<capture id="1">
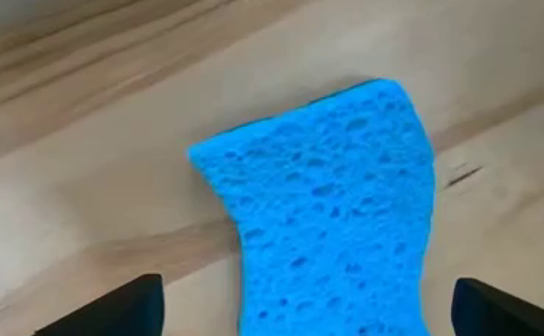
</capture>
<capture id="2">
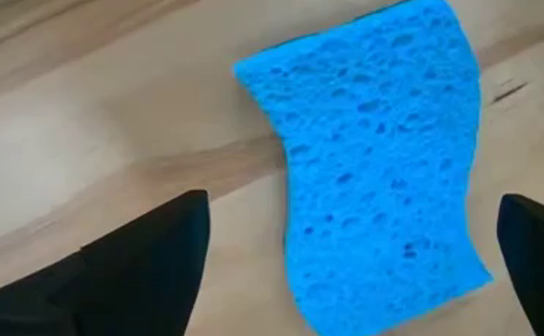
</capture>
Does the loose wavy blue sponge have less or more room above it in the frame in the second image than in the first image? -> less
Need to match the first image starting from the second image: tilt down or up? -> up
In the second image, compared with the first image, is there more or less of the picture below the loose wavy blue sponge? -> more
